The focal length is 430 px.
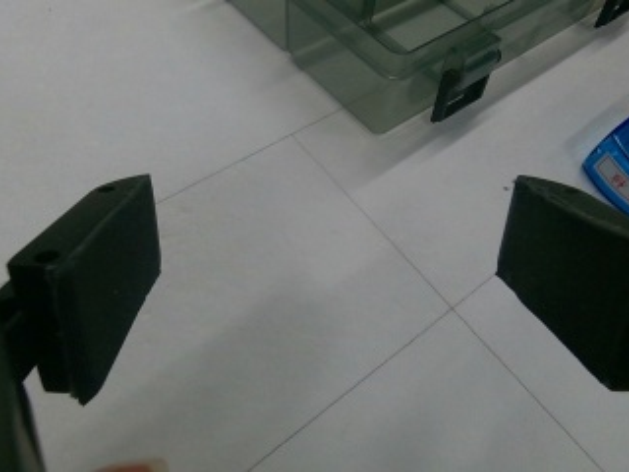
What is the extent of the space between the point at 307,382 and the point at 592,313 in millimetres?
79

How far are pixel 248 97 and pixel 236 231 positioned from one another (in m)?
0.069

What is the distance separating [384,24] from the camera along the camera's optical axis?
8.50 inches

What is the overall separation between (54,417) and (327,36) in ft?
0.527

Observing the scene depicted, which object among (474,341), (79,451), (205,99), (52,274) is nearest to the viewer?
(52,274)

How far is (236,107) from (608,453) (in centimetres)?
17.8

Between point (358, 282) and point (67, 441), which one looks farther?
point (358, 282)

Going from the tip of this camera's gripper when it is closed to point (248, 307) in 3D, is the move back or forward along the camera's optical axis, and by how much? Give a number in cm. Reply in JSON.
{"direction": "forward", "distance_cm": 3.0}

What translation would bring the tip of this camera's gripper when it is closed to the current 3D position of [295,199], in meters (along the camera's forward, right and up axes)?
(0.053, -0.009, 0.009)

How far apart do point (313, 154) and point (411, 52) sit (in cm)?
5.3

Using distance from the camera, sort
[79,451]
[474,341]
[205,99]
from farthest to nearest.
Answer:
1. [205,99]
2. [474,341]
3. [79,451]

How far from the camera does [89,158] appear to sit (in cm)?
16.6

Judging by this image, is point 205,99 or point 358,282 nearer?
point 358,282

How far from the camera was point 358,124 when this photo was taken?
183 mm

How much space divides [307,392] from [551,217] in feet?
0.266

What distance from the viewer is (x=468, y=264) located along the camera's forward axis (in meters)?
0.152

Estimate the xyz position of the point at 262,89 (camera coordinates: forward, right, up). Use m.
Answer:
(0.191, -0.024, 0.066)

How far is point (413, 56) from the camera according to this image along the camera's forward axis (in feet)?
0.479

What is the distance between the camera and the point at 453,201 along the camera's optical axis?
16.5 centimetres

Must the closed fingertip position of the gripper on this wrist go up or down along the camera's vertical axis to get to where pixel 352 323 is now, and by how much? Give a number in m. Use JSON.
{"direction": "down", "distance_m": 0.033}

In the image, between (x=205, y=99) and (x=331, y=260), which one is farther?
(x=205, y=99)

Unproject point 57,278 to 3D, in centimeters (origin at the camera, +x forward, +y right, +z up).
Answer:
(6.2, -3.8, -0.6)

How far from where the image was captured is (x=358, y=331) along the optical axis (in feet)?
0.448

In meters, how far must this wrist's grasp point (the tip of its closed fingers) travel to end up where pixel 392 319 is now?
0.051

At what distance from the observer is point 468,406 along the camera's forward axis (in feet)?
0.421

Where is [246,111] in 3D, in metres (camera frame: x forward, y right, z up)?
(0.183, -0.029, 0.054)

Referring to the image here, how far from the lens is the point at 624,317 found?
7.0 cm
